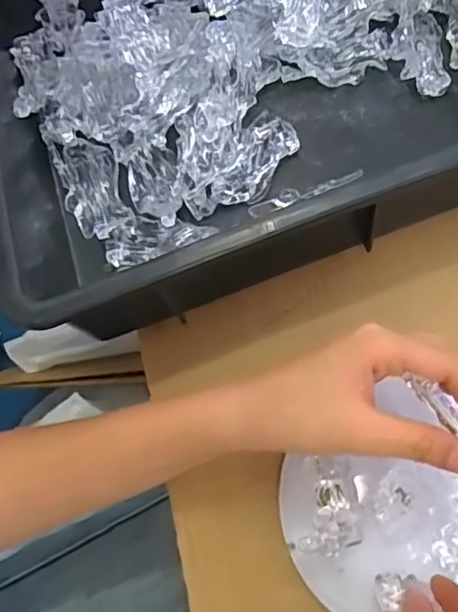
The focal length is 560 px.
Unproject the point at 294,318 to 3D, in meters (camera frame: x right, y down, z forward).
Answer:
(0.044, 0.007, 0.376)

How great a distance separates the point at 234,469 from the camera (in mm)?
342

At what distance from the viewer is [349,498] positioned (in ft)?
1.055

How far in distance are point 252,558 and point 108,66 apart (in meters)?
0.322

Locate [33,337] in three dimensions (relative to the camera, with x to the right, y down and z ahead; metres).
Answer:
(-0.306, 0.044, 0.944)

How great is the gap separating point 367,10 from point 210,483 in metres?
0.353

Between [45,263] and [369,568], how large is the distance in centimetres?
27.8

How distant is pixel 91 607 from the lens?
425 mm

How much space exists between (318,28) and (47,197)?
0.239 meters

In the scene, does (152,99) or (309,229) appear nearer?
(309,229)

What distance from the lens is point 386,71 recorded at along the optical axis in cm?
41.3

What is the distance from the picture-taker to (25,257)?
0.404m

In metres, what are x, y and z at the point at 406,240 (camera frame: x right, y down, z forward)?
(0.122, -0.045, 0.375)

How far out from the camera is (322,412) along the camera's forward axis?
25.8 cm

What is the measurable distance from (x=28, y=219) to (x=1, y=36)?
0.472 feet

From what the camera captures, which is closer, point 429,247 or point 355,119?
point 429,247

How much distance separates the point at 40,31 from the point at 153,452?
327 mm

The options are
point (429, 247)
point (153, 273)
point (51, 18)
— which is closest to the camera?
point (153, 273)

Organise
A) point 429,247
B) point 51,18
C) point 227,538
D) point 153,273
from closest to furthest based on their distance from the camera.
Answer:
point 153,273
point 227,538
point 429,247
point 51,18

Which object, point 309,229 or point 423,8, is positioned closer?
point 309,229

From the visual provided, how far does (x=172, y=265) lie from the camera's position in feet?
0.984

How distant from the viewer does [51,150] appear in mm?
414

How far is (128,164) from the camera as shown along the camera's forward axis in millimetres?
419
